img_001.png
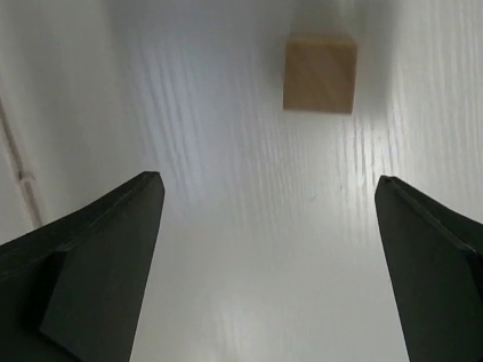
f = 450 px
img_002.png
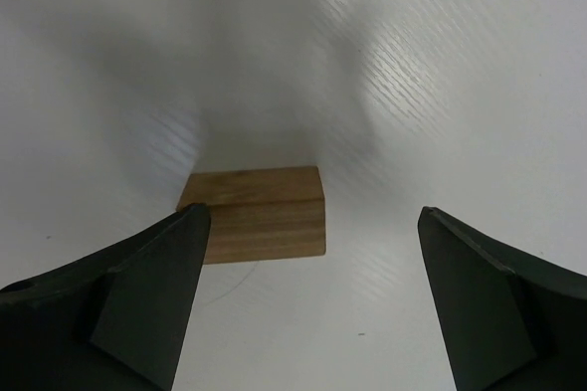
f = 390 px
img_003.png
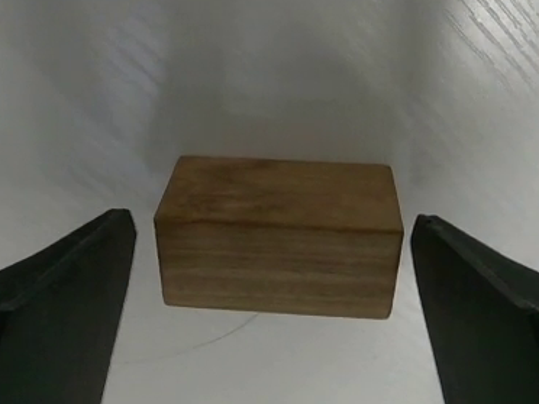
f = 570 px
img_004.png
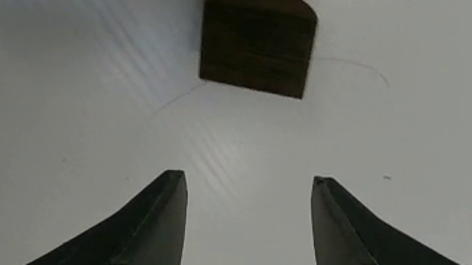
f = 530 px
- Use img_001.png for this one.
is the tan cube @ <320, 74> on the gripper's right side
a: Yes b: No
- a: Yes
